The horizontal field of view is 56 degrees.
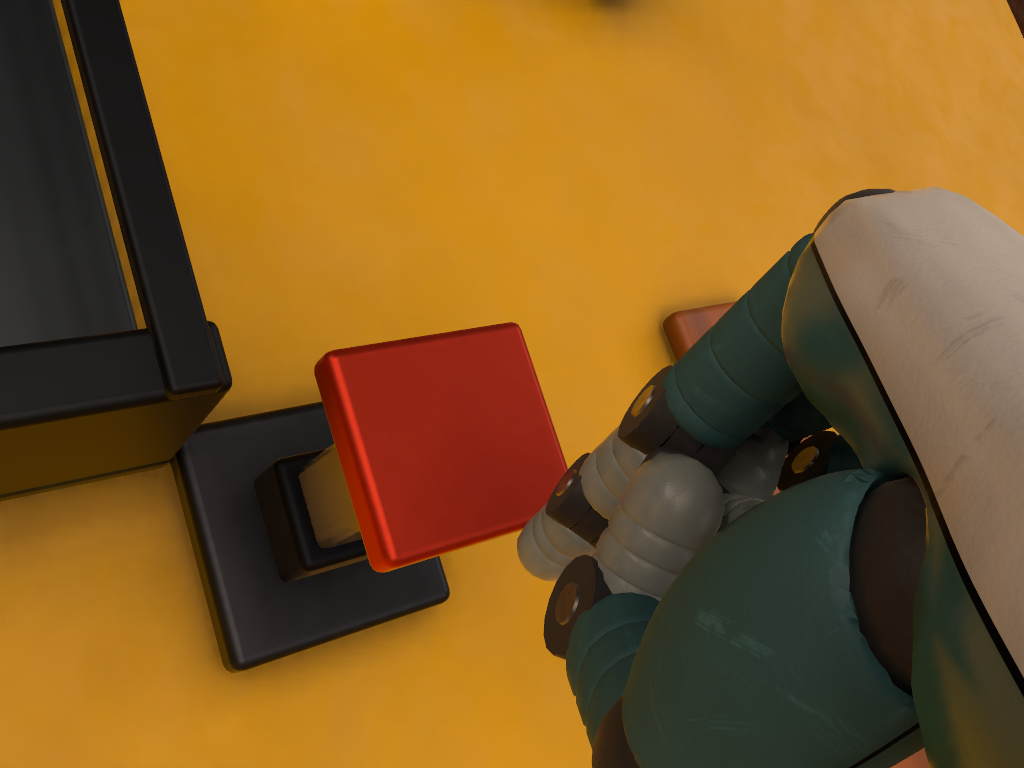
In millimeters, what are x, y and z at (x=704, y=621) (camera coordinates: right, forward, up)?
(21, 104, -25)

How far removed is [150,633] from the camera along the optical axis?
30.0 centimetres

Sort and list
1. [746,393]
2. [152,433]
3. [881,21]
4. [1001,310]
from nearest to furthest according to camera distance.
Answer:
1. [1001,310]
2. [746,393]
3. [152,433]
4. [881,21]

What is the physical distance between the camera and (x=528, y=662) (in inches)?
14.26

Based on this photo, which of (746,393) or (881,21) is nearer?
(746,393)

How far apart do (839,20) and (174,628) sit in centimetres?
54.1

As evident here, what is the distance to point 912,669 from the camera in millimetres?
87

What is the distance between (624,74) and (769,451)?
36.5 centimetres

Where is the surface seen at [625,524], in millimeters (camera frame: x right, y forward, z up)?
(18, 152, -22)

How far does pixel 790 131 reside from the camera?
0.552 meters

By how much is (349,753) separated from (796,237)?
0.355 meters

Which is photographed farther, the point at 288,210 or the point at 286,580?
the point at 288,210

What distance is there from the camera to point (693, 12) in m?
0.542

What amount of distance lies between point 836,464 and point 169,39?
0.309 m

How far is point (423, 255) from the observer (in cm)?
39.7

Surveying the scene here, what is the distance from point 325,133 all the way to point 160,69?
65mm

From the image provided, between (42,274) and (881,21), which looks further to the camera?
(881,21)

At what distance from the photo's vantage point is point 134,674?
29.4cm

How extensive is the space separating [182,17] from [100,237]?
0.109m

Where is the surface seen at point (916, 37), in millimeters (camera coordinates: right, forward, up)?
(276, 660, 237)

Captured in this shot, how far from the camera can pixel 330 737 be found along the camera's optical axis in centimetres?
31.7

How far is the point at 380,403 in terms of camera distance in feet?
0.757

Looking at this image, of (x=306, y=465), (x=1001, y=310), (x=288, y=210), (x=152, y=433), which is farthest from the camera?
(x=288, y=210)
